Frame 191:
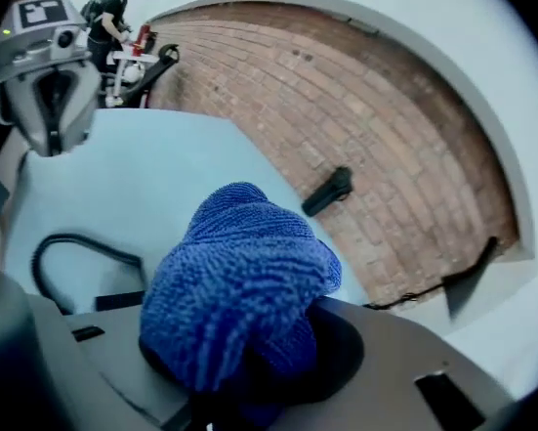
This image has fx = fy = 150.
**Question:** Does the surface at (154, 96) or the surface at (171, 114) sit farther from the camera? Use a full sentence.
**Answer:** Measured from the camera, the farther of the surface at (154, 96) and the surface at (171, 114) is the surface at (154, 96).

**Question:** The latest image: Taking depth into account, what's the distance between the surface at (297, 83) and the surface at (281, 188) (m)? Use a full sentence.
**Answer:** The surface at (281, 188) lies at a distance from the surface at (297, 83) of about 0.444 m.

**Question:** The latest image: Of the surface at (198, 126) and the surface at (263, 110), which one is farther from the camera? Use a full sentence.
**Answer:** Measured from the camera, the farther of the surface at (263, 110) and the surface at (198, 126) is the surface at (263, 110).

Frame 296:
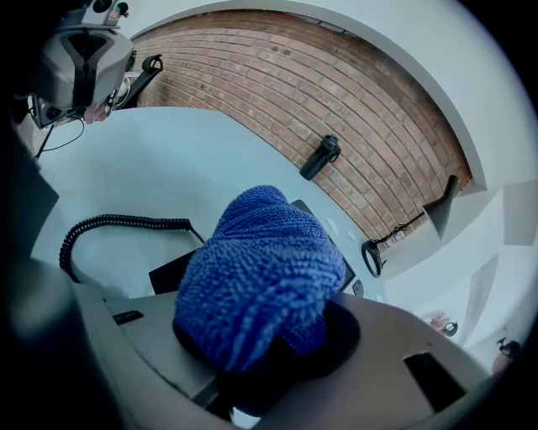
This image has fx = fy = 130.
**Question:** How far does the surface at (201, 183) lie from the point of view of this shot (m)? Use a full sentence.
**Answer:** The distance between the lens and the surface at (201, 183) is 0.224 m.

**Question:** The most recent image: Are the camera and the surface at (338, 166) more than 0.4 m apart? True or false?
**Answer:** True

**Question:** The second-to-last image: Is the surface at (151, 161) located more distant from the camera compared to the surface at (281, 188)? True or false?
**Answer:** False

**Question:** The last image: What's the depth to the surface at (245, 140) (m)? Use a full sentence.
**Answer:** The range from the camera to the surface at (245, 140) is 0.475 m.

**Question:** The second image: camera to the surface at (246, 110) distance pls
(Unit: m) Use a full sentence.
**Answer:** Measured from the camera, the surface at (246, 110) is 0.558 m away.

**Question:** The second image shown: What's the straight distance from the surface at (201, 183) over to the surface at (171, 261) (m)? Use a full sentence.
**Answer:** A straight line from the surface at (201, 183) to the surface at (171, 261) would be 0.151 m long.

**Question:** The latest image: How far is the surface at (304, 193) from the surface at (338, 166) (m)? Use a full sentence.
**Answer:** A straight line from the surface at (304, 193) to the surface at (338, 166) would be 0.246 m long.

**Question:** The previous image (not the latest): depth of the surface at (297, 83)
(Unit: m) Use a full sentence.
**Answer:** The distance from the camera to the surface at (297, 83) comes out to 0.475 m.

